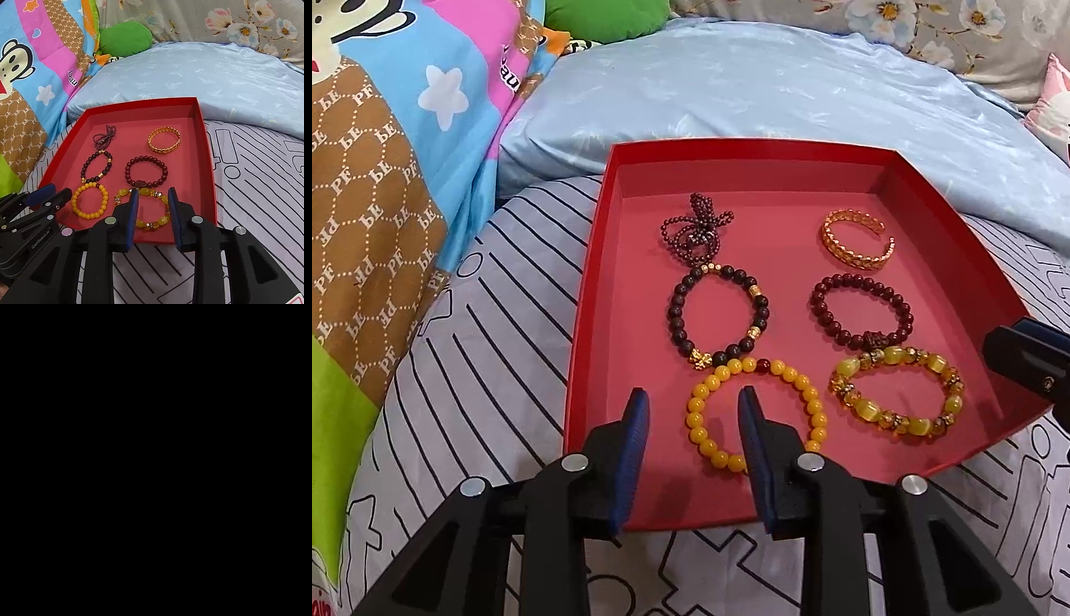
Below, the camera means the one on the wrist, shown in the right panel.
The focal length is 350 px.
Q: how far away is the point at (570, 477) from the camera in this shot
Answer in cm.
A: 7.0cm
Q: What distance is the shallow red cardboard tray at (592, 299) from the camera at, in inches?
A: 6.1in
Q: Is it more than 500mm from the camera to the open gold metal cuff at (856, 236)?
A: no
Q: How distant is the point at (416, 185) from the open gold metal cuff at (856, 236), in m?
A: 0.332m
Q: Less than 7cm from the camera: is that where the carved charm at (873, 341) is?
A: no
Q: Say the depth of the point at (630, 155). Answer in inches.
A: 9.5in
